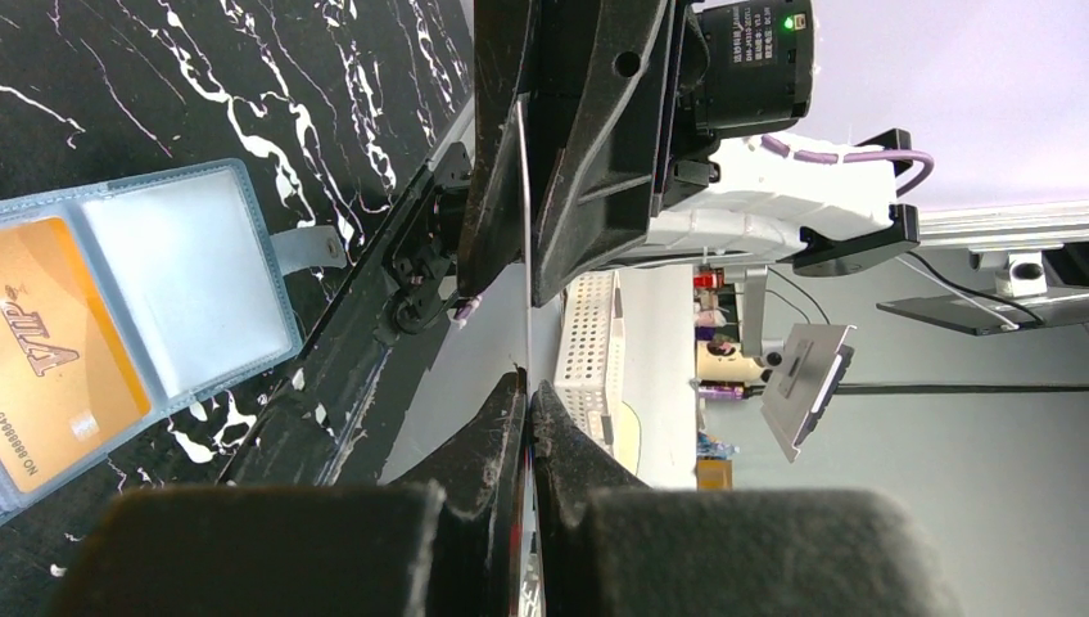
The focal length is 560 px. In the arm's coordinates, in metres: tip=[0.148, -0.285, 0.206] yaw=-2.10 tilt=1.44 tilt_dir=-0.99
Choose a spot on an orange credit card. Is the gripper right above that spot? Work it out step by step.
Orange credit card: at (73, 399)
Spot straight below the gripper: (52, 390)
Offset right in the image ≈ 0.008 m
Offset up in the image ≈ -0.002 m
Image right, in the arm's axes = (cos(yaw), sin(yaw)) = (cos(-2.10), sin(-2.10)) = (-0.505, -0.863)
Image up, in the arm's axes = (-sin(yaw), cos(yaw)) = (0.863, -0.505)
Move = offset right × image right + offset up × image up = 0.008 × (-0.505, -0.863) + (-0.002) × (0.863, -0.505) = (-0.006, -0.006) m
Target = tip + move = (0.148, -0.285) + (-0.006, -0.006) = (0.142, -0.291) m
Distance to move = √((-0.006)² + (-0.006)²) = 0.008 m
Lined up (within 0.02 m)? 0.008 < 0.02, so yes
